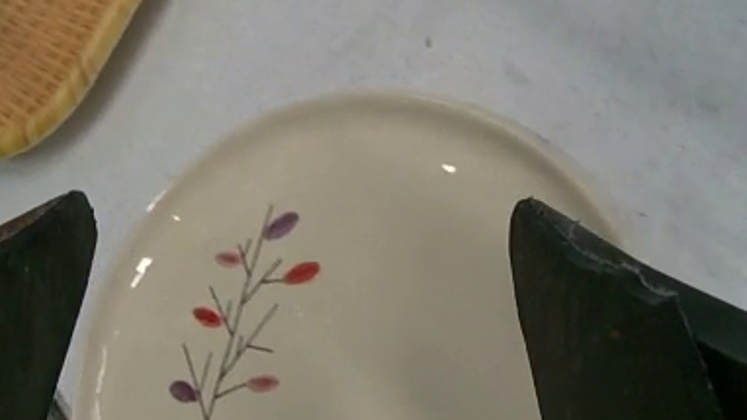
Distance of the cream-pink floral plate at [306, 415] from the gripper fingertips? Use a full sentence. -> The Euclidean distance from the gripper fingertips to the cream-pink floral plate at [306, 415] is 128 mm.
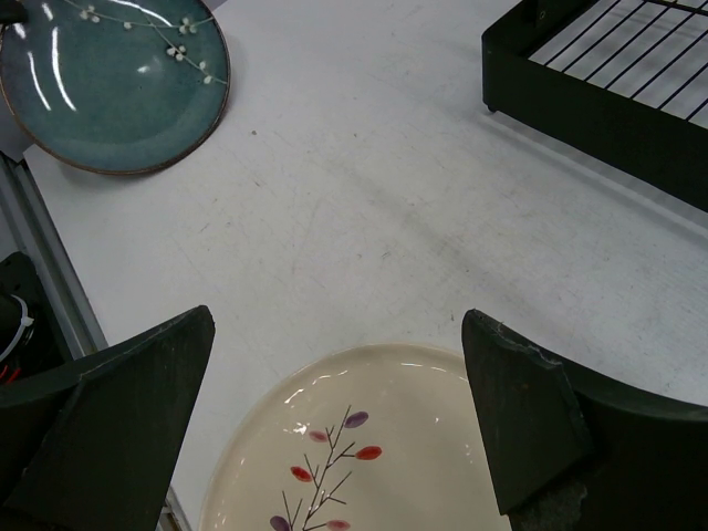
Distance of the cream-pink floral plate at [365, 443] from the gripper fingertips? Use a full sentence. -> The Euclidean distance from the gripper fingertips to the cream-pink floral plate at [365, 443] is 125 mm.
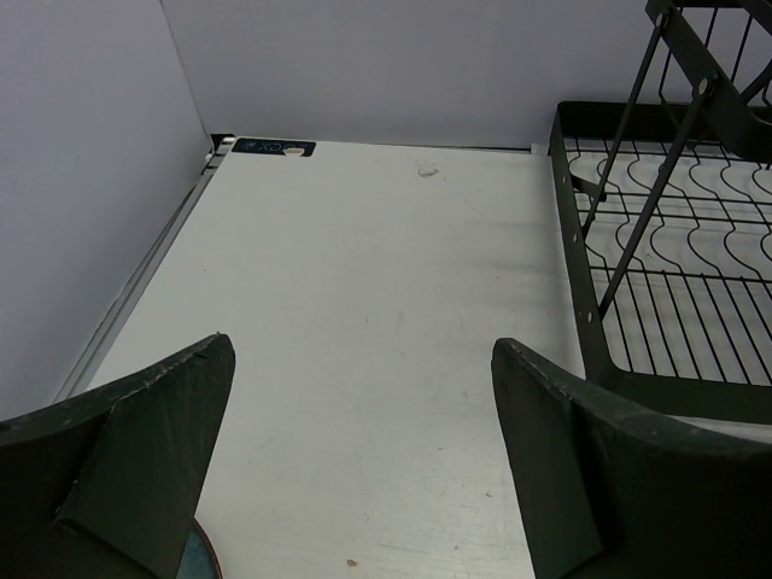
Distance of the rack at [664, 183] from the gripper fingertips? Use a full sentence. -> The Euclidean distance from the gripper fingertips to the rack at [664, 183] is 245 mm.
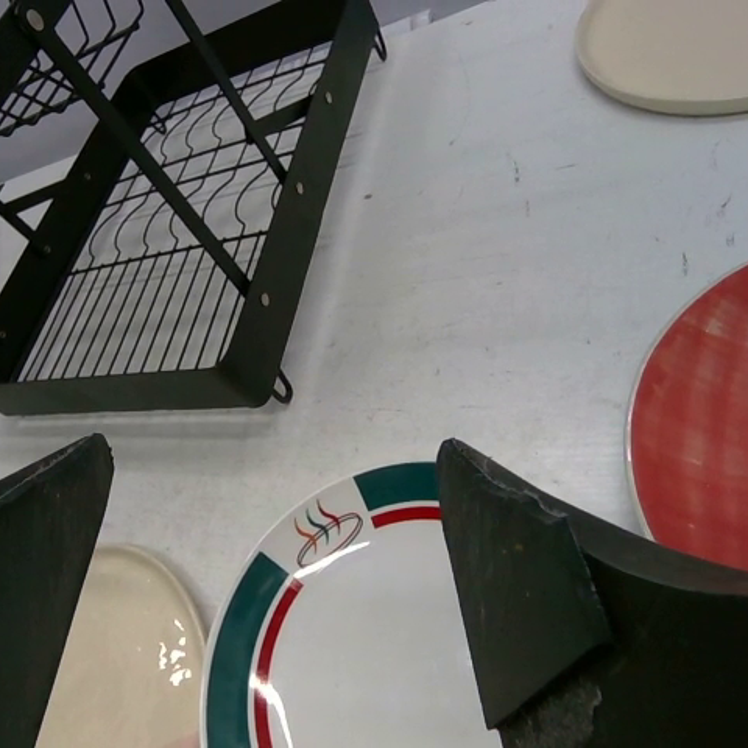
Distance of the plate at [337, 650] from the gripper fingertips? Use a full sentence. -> The Euclidean distance from the gripper fingertips to the plate at [337, 650] is 188 mm.
